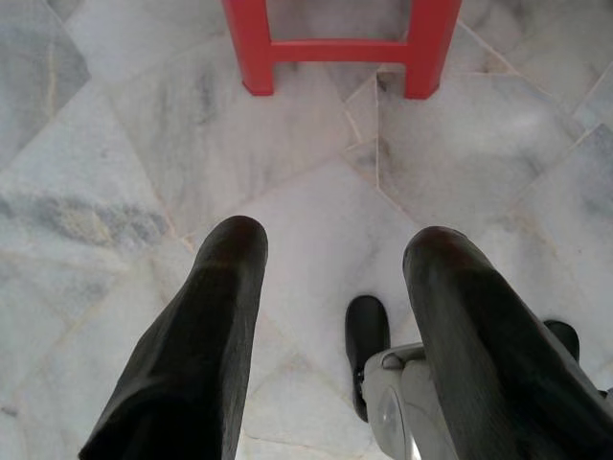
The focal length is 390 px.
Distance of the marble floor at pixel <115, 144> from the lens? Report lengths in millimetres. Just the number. 696
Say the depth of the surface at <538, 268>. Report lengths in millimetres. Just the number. 621
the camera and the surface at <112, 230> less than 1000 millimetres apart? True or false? true
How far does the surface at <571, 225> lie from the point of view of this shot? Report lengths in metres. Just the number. 0.622
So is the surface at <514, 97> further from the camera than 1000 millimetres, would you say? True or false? false
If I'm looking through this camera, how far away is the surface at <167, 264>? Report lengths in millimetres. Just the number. 663
